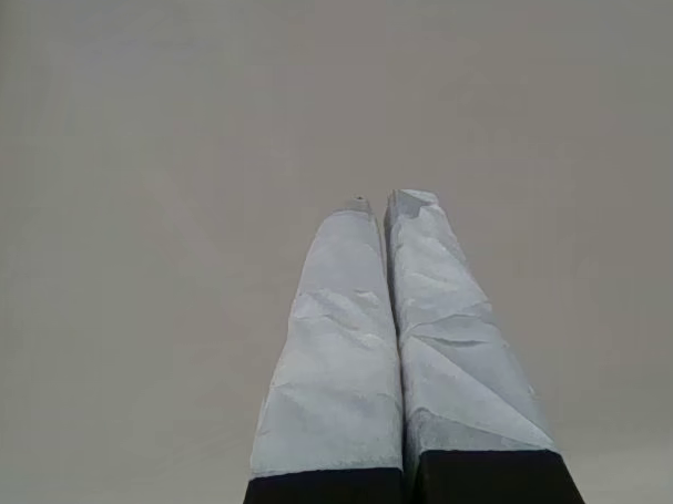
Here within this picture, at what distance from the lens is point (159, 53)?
0.300 meters

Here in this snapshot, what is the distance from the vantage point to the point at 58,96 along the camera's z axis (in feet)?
0.987

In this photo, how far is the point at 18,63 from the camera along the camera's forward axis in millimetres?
317

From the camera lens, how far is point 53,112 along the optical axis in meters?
0.297

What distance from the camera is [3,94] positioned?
309mm

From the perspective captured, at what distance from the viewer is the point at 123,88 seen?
0.294m
